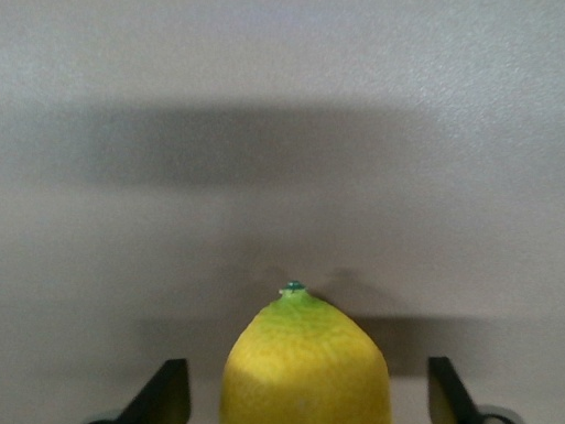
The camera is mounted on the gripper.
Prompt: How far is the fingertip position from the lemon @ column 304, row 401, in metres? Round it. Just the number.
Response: 0.04

